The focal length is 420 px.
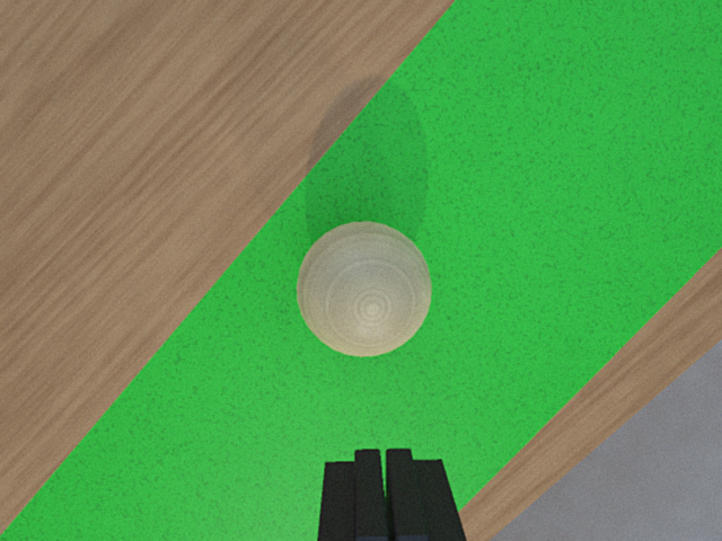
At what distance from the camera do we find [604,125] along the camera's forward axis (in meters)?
0.238

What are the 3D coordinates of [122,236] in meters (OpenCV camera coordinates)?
(-0.128, -0.018, 0.224)

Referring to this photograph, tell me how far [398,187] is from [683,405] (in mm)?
592

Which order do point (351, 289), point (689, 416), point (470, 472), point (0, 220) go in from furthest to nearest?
point (689, 416) → point (470, 472) → point (0, 220) → point (351, 289)

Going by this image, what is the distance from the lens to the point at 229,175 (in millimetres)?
223

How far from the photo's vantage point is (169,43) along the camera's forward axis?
8.14 inches

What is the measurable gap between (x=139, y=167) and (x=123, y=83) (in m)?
0.041

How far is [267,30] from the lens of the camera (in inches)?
8.28

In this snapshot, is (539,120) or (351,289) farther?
(539,120)

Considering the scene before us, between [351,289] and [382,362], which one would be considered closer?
[351,289]

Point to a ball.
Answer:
(363, 289)

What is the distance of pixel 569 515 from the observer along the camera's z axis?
1.903 ft

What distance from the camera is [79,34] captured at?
0.663 feet

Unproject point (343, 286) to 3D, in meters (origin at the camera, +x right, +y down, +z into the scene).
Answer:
(-0.007, 0.007, 0.177)

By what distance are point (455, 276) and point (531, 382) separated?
9.0cm

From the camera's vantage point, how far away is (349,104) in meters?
0.222

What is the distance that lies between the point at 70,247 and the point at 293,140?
13.2 cm

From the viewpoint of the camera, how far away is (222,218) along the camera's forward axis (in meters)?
0.228
